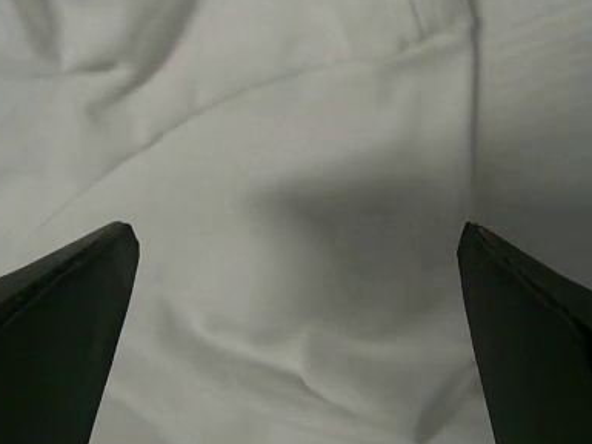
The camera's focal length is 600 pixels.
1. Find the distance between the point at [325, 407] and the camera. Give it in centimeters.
21.4 cm.
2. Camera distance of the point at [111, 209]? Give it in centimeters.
22.3 cm.
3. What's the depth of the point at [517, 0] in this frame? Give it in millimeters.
124 mm.
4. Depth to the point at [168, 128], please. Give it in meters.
0.191 m.
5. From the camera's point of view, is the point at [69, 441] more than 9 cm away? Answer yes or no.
Yes.
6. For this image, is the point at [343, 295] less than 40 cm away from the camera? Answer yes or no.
Yes.
